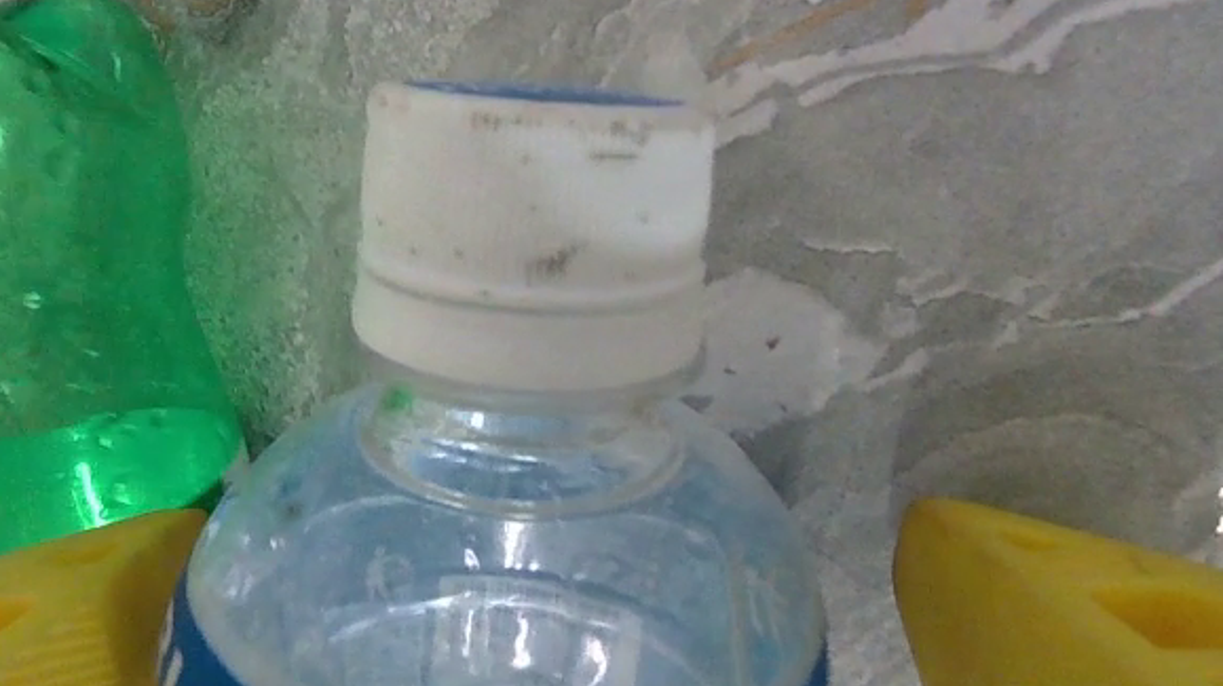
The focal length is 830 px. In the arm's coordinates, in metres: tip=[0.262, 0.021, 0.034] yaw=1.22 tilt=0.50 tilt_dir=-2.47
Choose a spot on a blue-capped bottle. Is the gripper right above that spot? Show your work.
Blue-capped bottle: pixel (507, 541)
Where the gripper would land: (619, 473)
Error right in the image ~ 0.006 m (measured parallel to the ground, though from here the point appears left of the landing spot)
Error up in the image ~ 0.014 m (measured parallel to the ground, though from here the point appears below the landing spot)
Image right, in the arm's axes = (cos(yaw), sin(yaw)) = (cos(1.22), sin(1.22)) = (0.344, 0.939)
Image up, in the arm's axes = (-sin(yaw), cos(yaw)) = (-0.939, 0.344)
Move = error right * image right + error up * image up = 0.006 * (0.344, 0.939) + 0.014 * (-0.939, 0.344) = (-0.011, 0.010) m
New position = tip + move = (0.262, 0.021) + (-0.011, 0.010) = (0.251, 0.031) m
Length of the move = sqrt((-0.011)**2 + 0.010**2) = 0.015 m
Lined up (within 0.02 m)? 0.015 < 0.02, so yes
